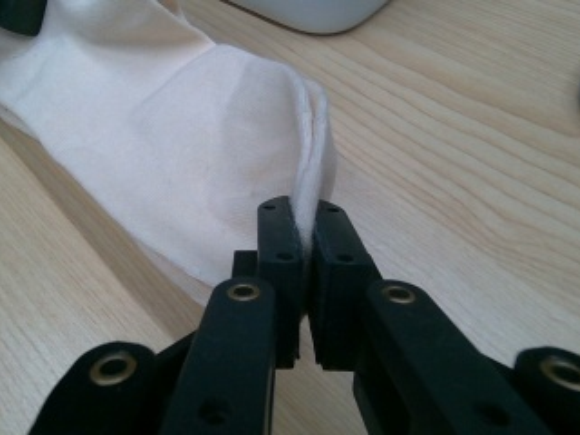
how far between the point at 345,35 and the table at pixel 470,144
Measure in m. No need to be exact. 0.09 m
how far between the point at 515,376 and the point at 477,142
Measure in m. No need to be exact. 0.13 m
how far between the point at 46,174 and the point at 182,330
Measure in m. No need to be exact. 0.09 m
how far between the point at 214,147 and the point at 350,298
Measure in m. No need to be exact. 0.08 m
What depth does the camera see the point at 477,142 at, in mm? 164 mm
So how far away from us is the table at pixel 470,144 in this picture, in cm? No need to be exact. 16 cm
